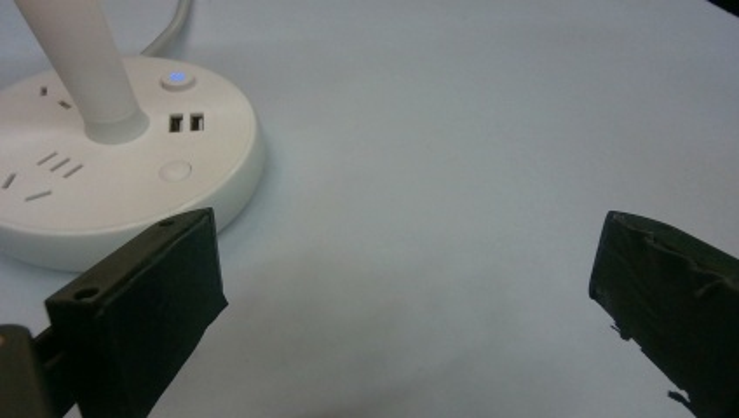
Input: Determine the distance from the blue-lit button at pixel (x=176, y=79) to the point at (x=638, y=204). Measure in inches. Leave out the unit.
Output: 10.6
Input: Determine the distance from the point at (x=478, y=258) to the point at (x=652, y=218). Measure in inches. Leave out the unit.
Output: 4.8
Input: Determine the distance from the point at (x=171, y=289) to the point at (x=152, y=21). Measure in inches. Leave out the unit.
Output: 11.0
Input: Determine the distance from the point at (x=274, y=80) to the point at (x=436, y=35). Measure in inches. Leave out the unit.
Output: 6.1
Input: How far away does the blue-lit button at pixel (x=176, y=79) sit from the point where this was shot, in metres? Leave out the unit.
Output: 0.186
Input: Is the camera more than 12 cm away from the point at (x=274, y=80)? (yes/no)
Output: yes
